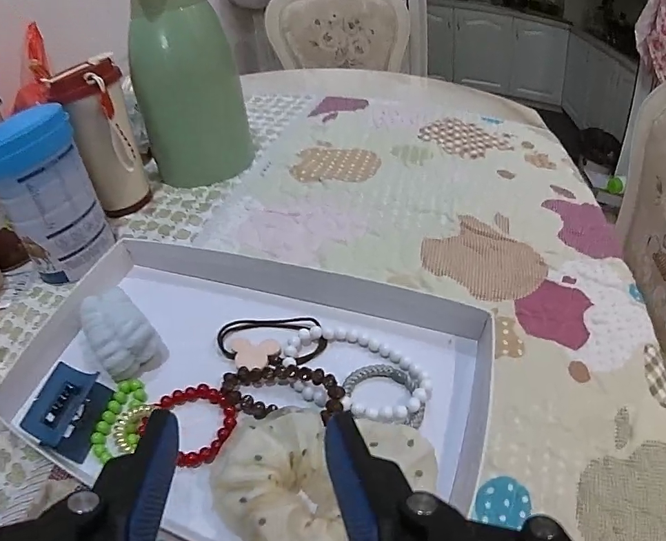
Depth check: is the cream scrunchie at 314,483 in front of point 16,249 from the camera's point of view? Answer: Yes
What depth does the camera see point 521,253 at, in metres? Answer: Somewhere near 0.396 m.
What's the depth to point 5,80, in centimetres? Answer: Roughly 46.9 cm.
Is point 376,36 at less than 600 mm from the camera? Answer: No
